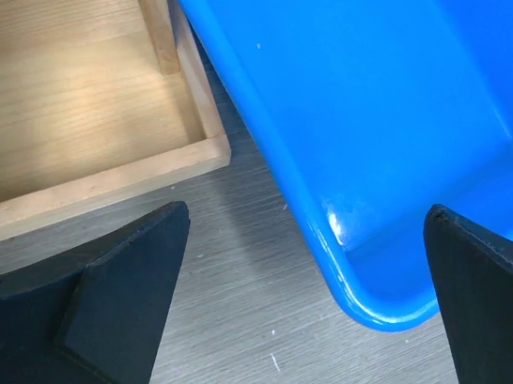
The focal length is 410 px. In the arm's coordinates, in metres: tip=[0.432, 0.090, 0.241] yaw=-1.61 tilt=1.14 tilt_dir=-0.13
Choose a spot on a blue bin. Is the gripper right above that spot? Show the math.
Blue bin: at (406, 74)
Going straight down, the gripper lands at: (257, 246)
Error right in the picture ~ 0.151 m
Error up in the picture ~ 0.178 m
Picture right, in the arm's axes = (cos(yaw), sin(yaw)) = (cos(-1.61), sin(-1.61)) = (-0.039, -0.999)
Picture up, in the arm's axes = (-sin(yaw), cos(yaw)) = (0.999, -0.039)
Move = error right * picture right + error up * picture up = 0.151 * (-0.039, -0.999) + 0.178 * (0.999, -0.039) = (0.172, -0.158) m
New position = tip + move = (0.432, 0.090) + (0.172, -0.158) = (0.604, -0.068) m
Length of the move = sqrt(0.172**2 + (-0.158)**2) = 0.234 m
Lined up (within 0.02 m)? 0.234 >= 0.02, so no
